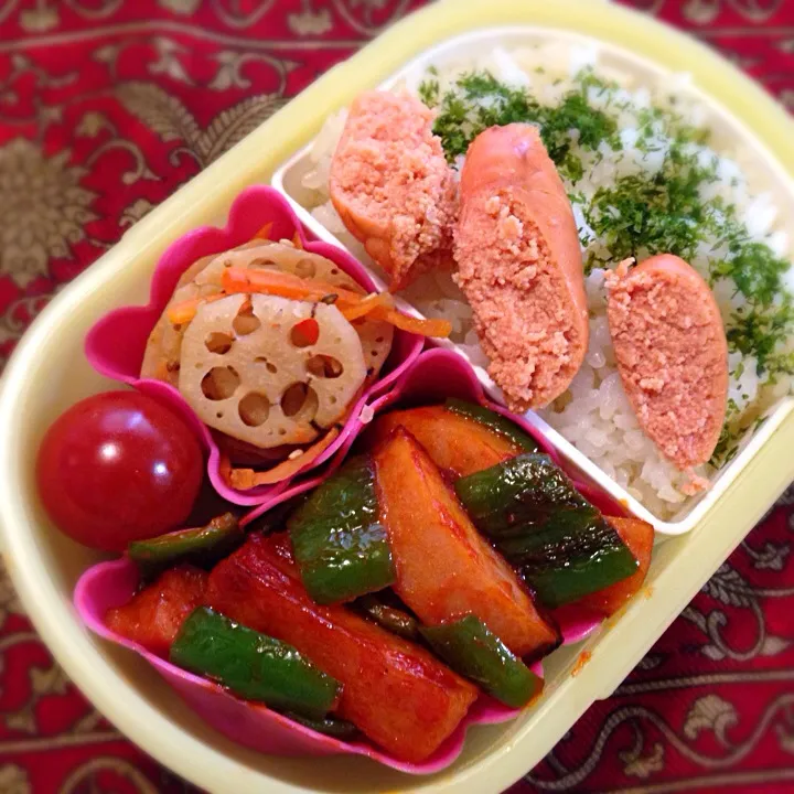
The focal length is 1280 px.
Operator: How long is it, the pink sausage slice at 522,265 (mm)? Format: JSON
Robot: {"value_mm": 48}
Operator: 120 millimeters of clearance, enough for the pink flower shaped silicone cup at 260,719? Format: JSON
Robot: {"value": true}
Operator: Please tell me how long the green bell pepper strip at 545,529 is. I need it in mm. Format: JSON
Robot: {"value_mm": 28}
